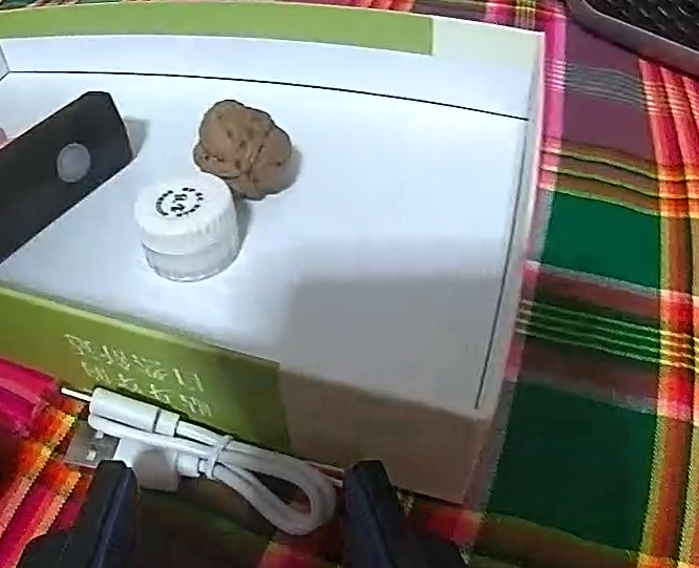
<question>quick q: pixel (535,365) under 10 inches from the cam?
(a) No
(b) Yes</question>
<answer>(b) Yes</answer>
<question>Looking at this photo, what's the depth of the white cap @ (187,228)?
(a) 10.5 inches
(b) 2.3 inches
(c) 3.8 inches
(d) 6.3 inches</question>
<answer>(d) 6.3 inches</answer>
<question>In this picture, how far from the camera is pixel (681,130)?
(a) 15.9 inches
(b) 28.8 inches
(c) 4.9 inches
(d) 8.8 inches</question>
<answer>(d) 8.8 inches</answer>
